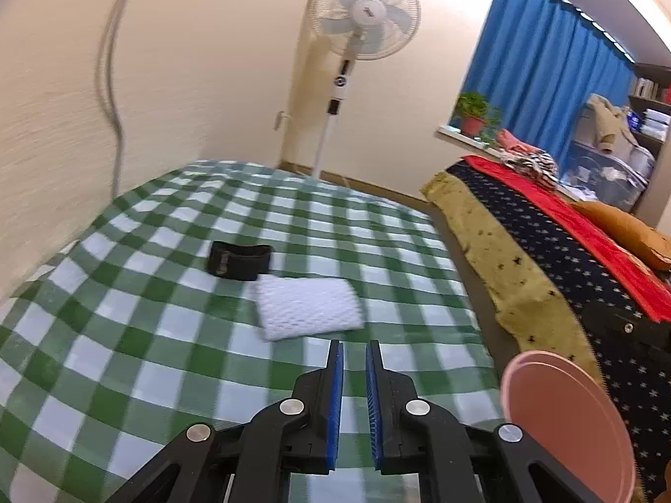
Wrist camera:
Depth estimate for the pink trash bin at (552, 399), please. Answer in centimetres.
Close to 34.1 centimetres.
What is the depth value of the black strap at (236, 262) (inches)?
Estimated at 10.5 inches.
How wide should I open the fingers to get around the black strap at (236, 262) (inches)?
Looks like 1.3 inches.
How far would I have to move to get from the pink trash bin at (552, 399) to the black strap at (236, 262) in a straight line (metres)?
Looks like 0.445 metres.
